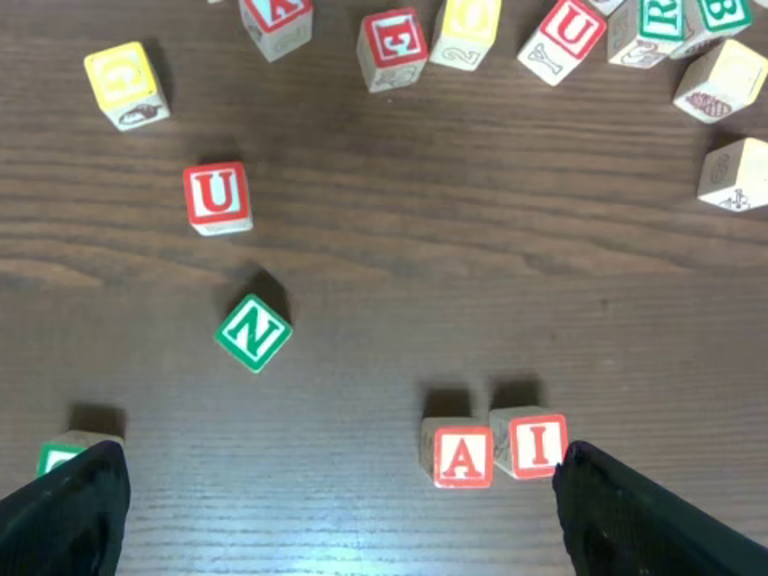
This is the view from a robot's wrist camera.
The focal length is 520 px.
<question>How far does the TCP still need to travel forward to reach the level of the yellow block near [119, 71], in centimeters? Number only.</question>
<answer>21.2</answer>
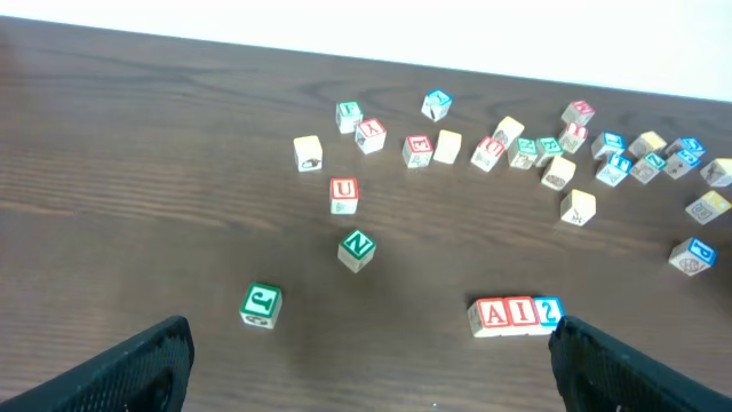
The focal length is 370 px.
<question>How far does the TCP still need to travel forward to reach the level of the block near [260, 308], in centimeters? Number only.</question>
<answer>19.3</answer>
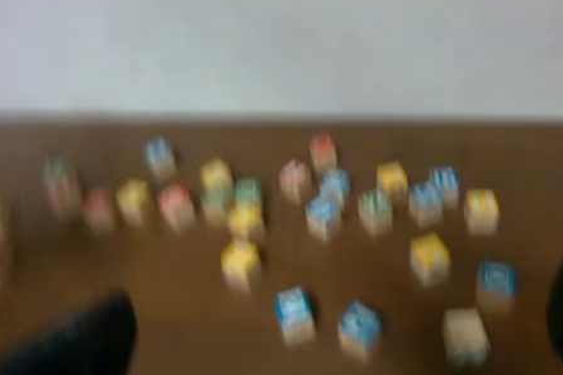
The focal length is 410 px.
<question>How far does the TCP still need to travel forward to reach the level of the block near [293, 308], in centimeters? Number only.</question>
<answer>23.1</answer>
